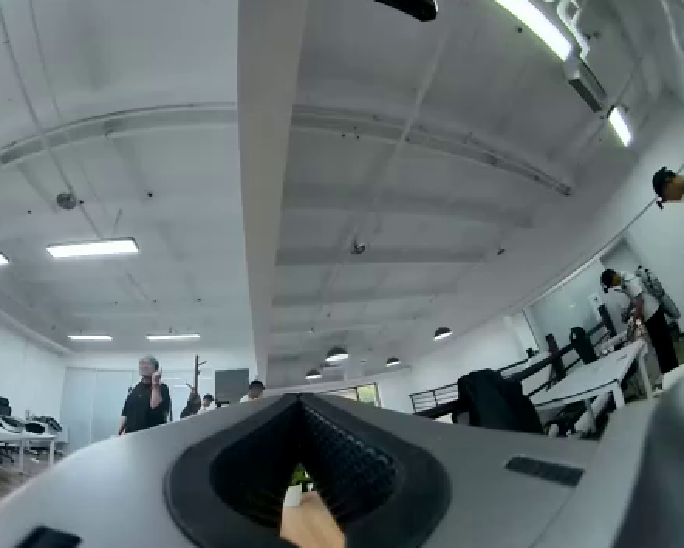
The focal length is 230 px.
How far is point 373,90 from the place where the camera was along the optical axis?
1.746 m

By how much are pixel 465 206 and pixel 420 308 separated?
12.493 ft

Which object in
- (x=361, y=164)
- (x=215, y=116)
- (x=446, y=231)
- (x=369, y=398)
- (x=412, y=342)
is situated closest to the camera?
(x=215, y=116)

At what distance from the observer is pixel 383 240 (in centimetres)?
398.5

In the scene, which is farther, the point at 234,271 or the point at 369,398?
the point at 369,398

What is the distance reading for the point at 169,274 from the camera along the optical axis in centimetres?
325.2

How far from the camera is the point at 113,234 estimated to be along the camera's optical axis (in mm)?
2149

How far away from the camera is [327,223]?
3.384 m

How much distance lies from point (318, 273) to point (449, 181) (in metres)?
2.609

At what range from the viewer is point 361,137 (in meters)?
2.050

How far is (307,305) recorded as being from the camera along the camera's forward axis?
16.321 feet

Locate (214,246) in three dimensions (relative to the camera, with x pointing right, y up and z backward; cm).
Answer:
(-183.5, 41.2, -305.4)

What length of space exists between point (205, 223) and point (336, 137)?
1.926 metres

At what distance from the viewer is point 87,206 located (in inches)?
67.98

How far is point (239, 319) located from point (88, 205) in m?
4.008

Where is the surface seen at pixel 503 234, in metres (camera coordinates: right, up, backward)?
(3.653, 0.891, -4.900)

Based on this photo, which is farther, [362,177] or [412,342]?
[412,342]

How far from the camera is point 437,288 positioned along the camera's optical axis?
630.6cm

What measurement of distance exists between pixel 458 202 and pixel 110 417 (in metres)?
8.185

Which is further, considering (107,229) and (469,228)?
(469,228)

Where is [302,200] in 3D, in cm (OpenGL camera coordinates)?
(-47.1, 91.8, -280.6)

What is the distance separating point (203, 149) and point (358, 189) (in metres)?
1.845

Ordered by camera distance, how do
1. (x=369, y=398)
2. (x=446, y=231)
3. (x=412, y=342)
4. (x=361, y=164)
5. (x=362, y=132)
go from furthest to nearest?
(x=412, y=342) → (x=369, y=398) → (x=446, y=231) → (x=361, y=164) → (x=362, y=132)
